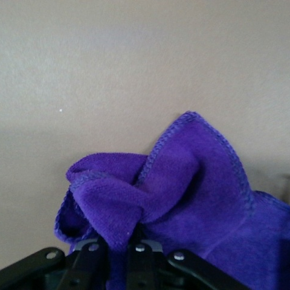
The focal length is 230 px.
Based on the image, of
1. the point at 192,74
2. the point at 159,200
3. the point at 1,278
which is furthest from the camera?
the point at 192,74

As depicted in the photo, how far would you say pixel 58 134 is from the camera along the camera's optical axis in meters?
0.17

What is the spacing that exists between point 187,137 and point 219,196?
43 mm

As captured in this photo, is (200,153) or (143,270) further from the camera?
(200,153)

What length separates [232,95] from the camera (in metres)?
0.16

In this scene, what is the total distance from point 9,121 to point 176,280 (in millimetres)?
149

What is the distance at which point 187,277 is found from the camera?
9.9 cm

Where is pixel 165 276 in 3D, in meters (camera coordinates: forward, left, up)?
(0.106, -0.009, -0.060)

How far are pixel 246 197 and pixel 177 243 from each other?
5.2 centimetres

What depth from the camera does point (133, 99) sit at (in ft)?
0.53

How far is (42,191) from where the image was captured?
6.61 inches

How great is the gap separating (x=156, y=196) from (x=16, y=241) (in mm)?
117

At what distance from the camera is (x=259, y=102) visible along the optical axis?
6.29 inches

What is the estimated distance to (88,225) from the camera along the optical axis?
0.487 ft

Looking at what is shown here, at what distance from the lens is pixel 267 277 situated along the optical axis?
15.9cm

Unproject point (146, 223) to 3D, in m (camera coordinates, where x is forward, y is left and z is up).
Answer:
(0.143, -0.001, -0.048)

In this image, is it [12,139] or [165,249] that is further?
[12,139]

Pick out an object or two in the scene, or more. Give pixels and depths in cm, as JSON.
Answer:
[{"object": "cloth", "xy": [186, 188], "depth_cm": 15.0}]
